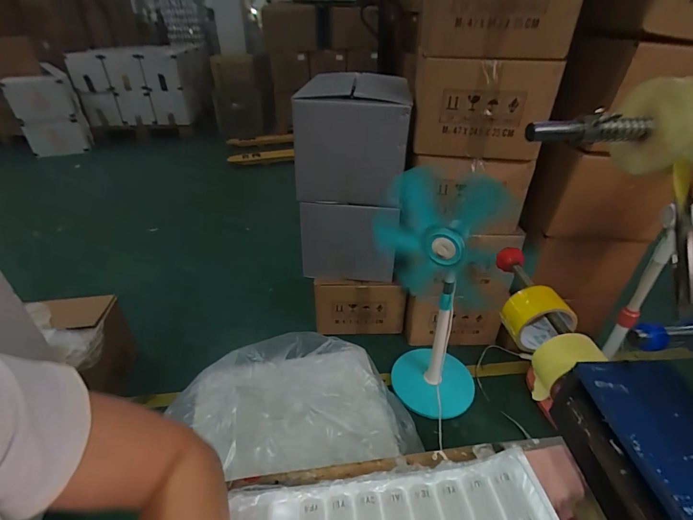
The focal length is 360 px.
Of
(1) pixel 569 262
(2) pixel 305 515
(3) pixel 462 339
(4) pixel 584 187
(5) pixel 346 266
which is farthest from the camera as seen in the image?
(5) pixel 346 266

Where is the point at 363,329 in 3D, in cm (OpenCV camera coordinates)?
(7.0, 28.0, 146.0)

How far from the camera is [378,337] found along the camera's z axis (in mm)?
1463

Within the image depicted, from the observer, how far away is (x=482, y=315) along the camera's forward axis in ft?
4.297

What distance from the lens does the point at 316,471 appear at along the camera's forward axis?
426 millimetres

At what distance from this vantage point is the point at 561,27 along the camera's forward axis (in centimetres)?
85.1

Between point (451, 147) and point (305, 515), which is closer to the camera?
point (305, 515)

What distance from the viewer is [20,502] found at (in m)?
0.194

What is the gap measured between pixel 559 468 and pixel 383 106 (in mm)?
900

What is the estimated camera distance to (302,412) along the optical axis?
81.2 cm

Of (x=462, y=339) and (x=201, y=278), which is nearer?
(x=462, y=339)

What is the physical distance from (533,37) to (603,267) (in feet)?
2.475

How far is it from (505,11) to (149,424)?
102.1cm

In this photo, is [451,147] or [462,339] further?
[462,339]

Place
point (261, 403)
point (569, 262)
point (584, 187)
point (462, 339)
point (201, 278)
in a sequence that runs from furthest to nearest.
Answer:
point (201, 278)
point (462, 339)
point (569, 262)
point (584, 187)
point (261, 403)

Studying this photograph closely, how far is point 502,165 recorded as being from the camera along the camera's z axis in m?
1.041

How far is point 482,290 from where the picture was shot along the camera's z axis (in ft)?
4.084

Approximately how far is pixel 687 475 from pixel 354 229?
128.8 cm

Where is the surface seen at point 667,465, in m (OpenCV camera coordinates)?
(0.269, 0.171, 0.304)

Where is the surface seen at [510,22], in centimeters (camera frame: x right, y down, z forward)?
(38.6, -55.9, 85.7)

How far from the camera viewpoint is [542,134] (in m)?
0.309

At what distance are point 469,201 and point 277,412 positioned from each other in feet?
2.601

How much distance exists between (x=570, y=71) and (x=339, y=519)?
105.1 cm
